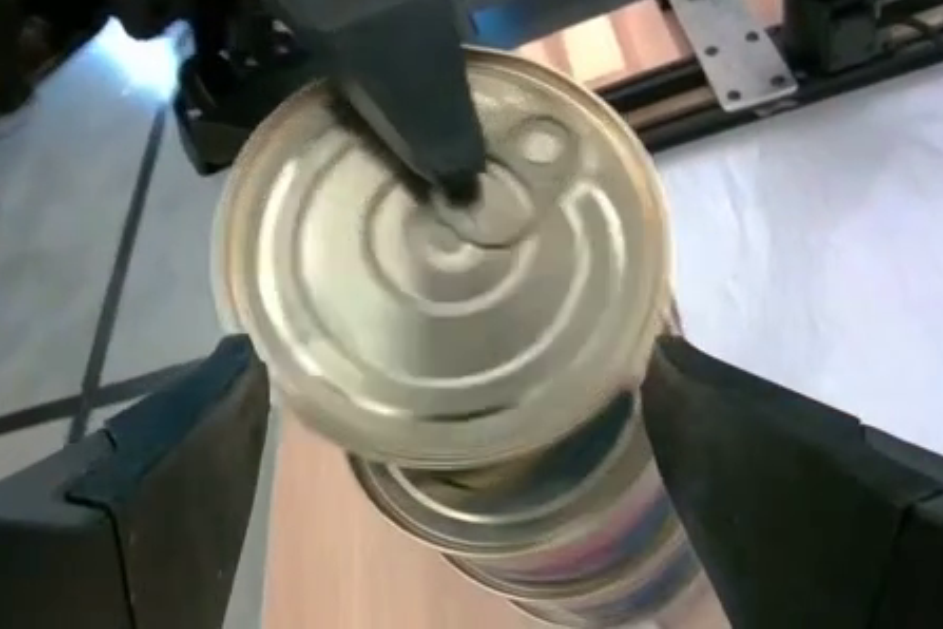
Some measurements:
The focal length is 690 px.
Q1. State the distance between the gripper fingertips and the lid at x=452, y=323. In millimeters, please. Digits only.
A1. 13

